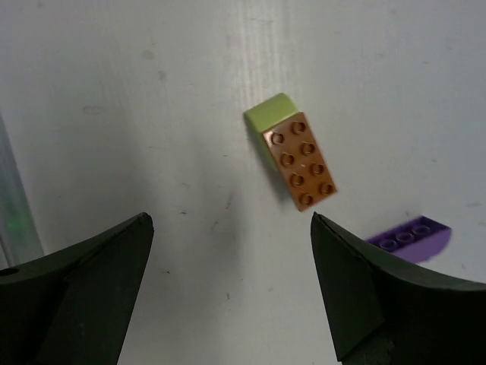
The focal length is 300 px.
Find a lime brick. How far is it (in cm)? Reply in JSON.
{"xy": [266, 115], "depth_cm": 21.0}
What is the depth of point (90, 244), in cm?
10.0
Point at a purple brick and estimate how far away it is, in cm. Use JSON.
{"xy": [410, 237], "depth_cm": 25.3}
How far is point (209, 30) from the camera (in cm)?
20.3
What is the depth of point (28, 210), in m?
0.210
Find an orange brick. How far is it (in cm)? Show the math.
Location: (304, 160)
Edges: (281, 121), (319, 200)
Apparent size = √((319 - 281)² + (200 - 121)²) = 88 px
True size ≈ 6.2 cm
Depth = focal length × true size / apparent size = 300 × 6.2 / 88 = 21.1 cm
